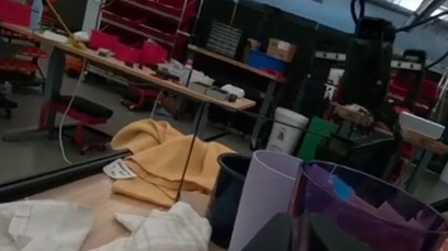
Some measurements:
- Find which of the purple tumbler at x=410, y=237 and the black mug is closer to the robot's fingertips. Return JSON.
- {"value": "purple tumbler"}
